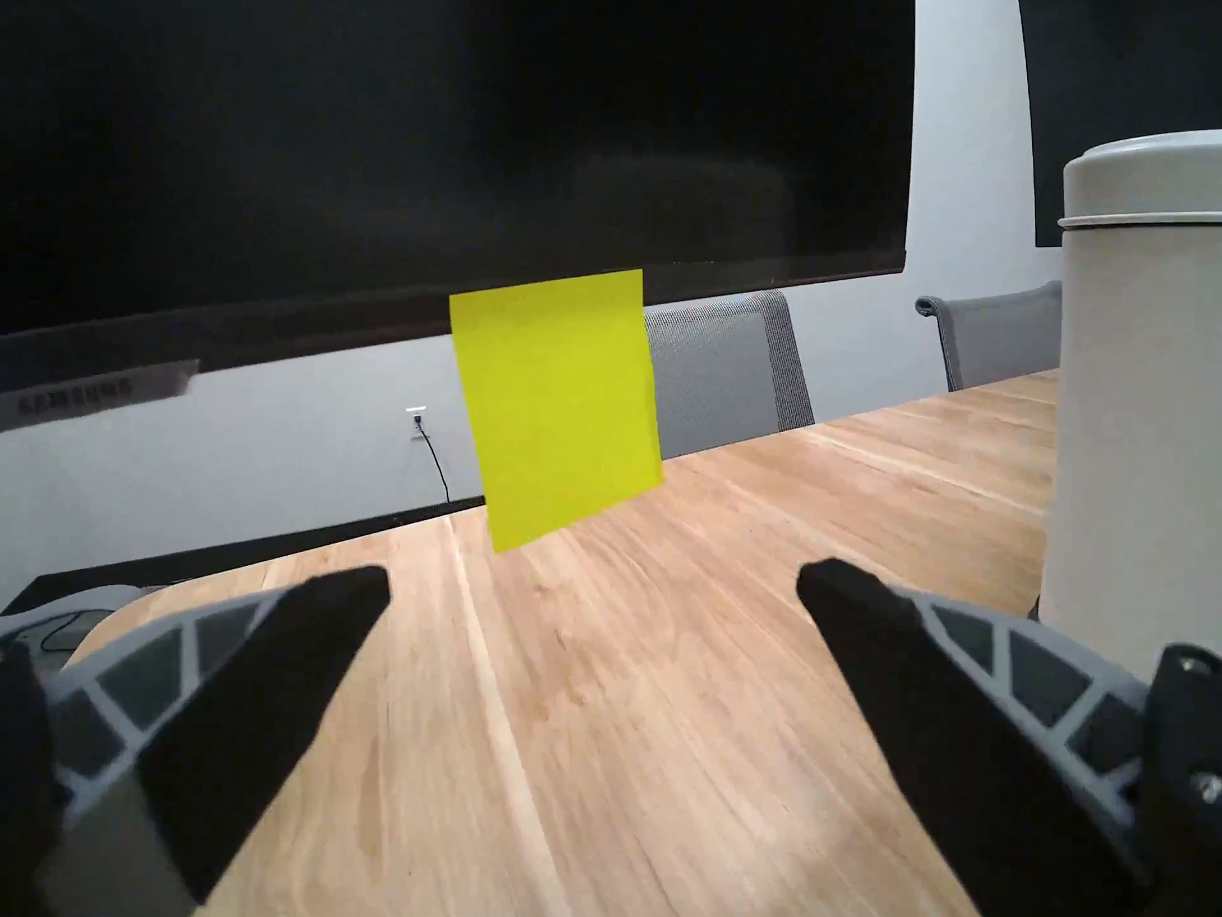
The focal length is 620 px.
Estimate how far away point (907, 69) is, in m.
0.33
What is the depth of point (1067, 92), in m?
1.12
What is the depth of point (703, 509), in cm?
57.7
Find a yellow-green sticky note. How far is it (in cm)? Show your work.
Pixel: (553, 356)
Opposite edges: (543, 282), (577, 519)
Size in the image = √((577 - 543)² + (519 - 282)²) = 239 px
Physical size ≈ 7.6 cm
Depth = focal length · physical size / size in the image = 620 · 7.6 / 239 = 19.7 cm
